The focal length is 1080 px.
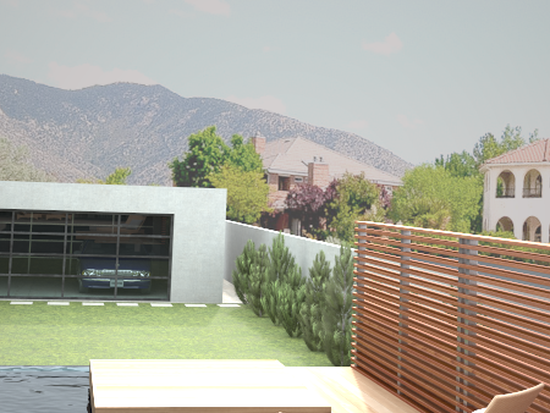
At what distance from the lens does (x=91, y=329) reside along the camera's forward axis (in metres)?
20.9

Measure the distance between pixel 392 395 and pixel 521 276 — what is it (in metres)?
3.53

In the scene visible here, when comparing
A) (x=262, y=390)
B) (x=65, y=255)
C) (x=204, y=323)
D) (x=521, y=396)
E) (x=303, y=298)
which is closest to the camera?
(x=521, y=396)

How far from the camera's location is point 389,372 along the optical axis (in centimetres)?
1174

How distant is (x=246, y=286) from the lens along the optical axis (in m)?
25.6

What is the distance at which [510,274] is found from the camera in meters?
8.55

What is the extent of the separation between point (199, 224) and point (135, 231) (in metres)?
1.58

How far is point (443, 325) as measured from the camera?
10.2m

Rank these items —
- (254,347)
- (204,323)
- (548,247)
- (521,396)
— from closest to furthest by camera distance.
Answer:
(521,396) → (548,247) → (254,347) → (204,323)

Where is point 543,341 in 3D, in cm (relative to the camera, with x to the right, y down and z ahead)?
(194, 97, 794)

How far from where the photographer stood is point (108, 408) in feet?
30.1

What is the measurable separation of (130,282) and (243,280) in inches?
116

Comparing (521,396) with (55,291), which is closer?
(521,396)

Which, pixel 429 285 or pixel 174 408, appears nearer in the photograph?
pixel 174 408

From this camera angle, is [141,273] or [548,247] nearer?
[548,247]

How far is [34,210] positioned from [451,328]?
58.1ft

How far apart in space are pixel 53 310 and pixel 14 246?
9.33ft

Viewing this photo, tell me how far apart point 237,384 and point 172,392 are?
78 cm

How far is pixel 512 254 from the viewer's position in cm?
850

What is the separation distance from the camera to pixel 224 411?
9.35m

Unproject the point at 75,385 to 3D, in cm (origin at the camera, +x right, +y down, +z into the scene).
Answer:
(-207, 183, 1148)

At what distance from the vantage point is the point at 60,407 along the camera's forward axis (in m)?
10.3

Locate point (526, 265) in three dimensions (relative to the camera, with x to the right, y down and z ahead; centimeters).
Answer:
(190, 44, 826)
